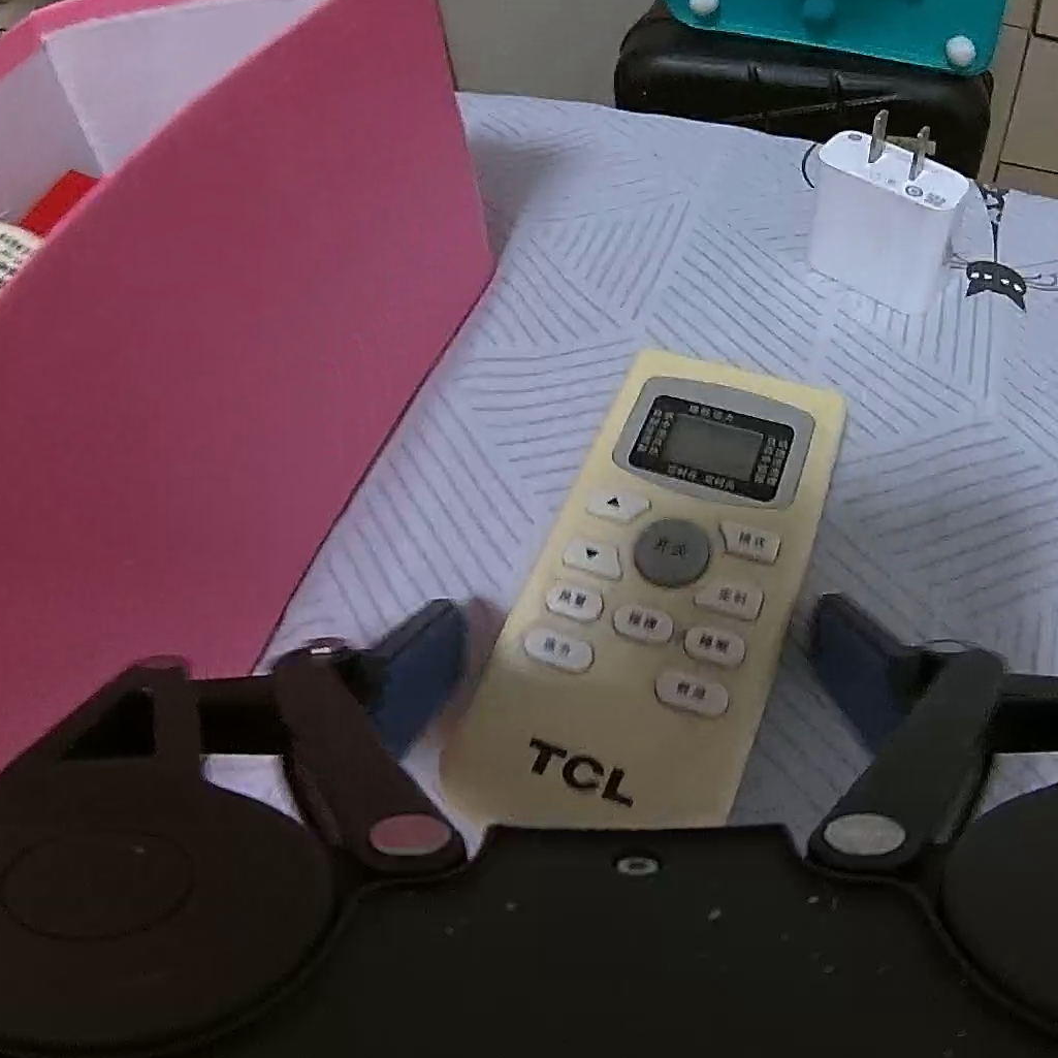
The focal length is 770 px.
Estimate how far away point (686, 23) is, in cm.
63.1
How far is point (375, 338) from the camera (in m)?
0.18
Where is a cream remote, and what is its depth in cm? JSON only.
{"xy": [619, 700], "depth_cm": 15.6}
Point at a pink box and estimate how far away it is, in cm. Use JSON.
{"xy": [126, 467], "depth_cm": 11.3}
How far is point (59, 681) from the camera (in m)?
0.10
